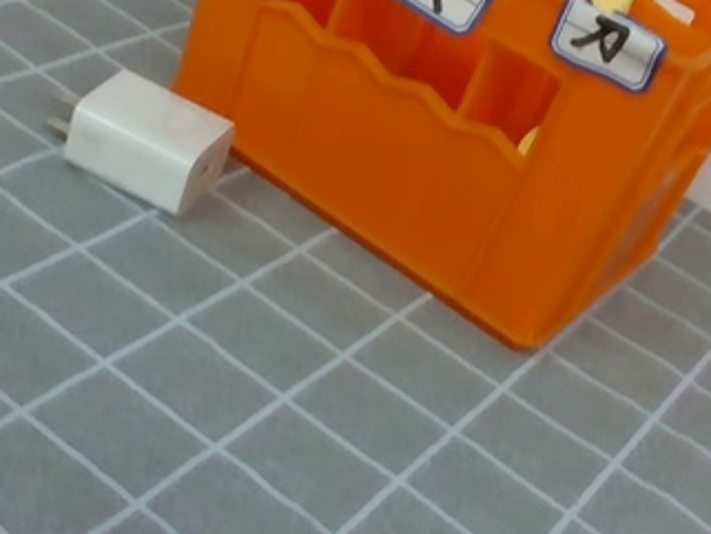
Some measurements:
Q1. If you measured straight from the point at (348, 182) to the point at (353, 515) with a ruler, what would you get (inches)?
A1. 6.5 inches

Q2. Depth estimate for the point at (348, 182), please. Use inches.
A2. 20.9 inches

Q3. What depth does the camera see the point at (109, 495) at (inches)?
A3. 15.0 inches

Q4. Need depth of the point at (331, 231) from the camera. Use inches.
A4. 21.0 inches

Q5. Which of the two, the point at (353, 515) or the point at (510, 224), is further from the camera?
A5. the point at (510, 224)

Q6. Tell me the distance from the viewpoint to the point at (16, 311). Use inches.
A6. 16.9 inches

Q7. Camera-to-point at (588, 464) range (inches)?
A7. 18.6 inches

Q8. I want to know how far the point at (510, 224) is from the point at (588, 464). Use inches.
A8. 3.6 inches

